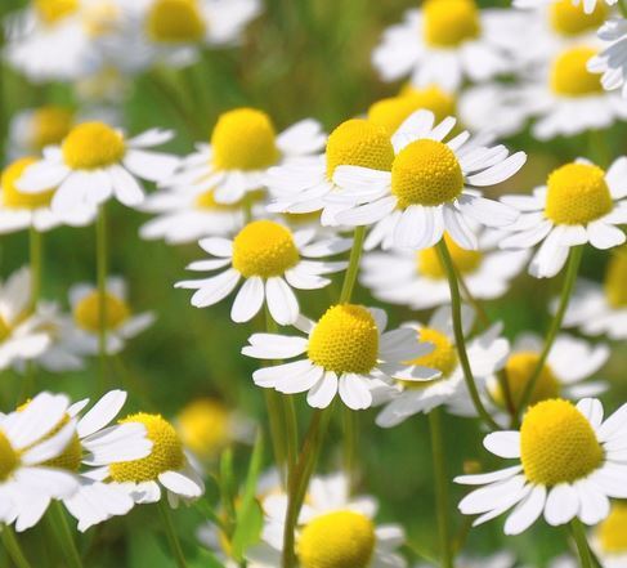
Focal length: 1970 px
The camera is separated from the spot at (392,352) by 23.9 cm.
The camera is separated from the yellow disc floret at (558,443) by 21.8 cm.
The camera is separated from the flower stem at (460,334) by 23.1 cm.
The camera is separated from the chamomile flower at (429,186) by 23.2 cm.
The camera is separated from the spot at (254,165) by 29.1 cm.
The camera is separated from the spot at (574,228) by 25.2 cm.
